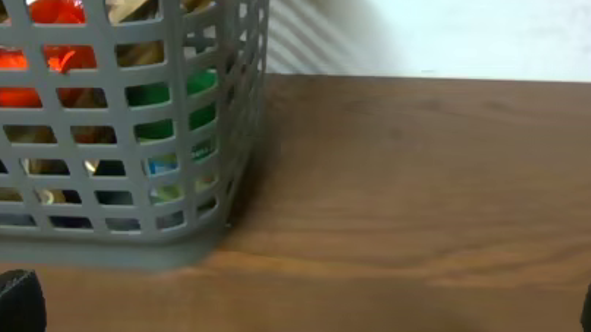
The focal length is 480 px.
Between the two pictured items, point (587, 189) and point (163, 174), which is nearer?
point (163, 174)

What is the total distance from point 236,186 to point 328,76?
0.28 meters

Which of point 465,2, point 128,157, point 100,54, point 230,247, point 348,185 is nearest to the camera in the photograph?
point 100,54

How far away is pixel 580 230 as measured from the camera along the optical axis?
35.9 centimetres

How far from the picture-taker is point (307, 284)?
12.96 inches

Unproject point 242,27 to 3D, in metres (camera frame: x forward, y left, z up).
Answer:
(0.317, 0.036, 0.094)

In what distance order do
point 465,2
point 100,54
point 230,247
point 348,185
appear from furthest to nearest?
point 465,2
point 348,185
point 230,247
point 100,54

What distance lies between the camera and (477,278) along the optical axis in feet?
1.07

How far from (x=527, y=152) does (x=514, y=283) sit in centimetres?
18.0

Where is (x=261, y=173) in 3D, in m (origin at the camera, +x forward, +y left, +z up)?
(0.442, 0.031, -0.006)

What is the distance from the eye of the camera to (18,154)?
0.28 metres

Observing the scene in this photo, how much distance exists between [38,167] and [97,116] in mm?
65

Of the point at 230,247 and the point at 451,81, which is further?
the point at 451,81

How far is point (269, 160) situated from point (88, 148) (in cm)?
21.4

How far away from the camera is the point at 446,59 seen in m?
0.59

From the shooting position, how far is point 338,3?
0.57 meters

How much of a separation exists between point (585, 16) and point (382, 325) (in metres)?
0.47

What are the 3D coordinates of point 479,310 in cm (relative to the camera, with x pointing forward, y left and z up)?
(30.3, -11.8, -9.3)

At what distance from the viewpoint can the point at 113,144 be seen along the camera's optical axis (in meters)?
0.27

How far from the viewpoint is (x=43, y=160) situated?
0.28m

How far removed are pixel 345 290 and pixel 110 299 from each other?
156mm

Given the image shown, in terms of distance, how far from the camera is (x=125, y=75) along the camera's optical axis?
0.23m

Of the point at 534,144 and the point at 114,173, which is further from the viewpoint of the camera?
the point at 534,144
